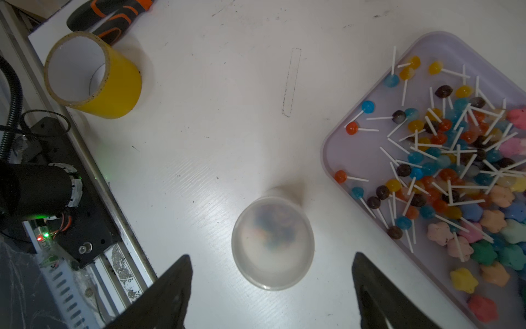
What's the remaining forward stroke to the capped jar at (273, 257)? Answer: Looking down the gripper's axis, the fingertips are behind the capped jar at (273, 257) by 1.8 cm.
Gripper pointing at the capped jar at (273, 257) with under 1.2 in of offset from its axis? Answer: Yes
